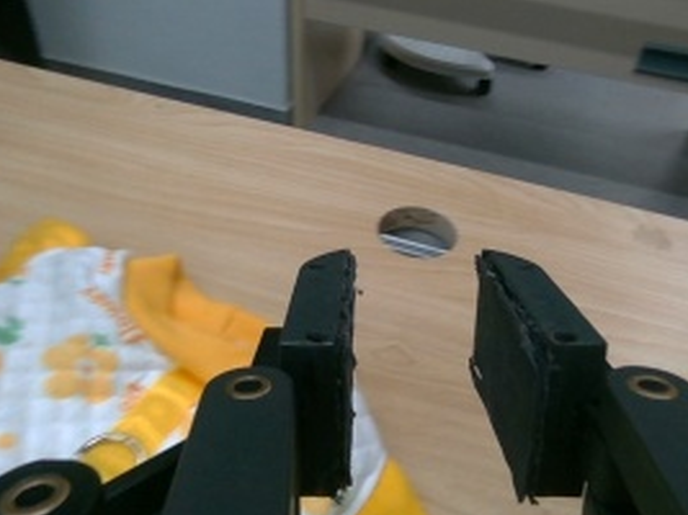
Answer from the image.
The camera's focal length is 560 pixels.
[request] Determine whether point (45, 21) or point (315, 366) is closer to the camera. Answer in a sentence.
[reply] Between point (45, 21) and point (315, 366), the one closer to the camera is point (315, 366).
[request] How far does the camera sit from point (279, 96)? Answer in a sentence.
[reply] Measured from the camera, point (279, 96) is 1.43 metres away.
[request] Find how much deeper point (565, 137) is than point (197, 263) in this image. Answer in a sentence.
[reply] The range offset of point (565, 137) beyond point (197, 263) is 1.25 metres.
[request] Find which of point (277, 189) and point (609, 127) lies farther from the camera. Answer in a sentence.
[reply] Measured from the camera, the farther of point (277, 189) and point (609, 127) is point (609, 127).
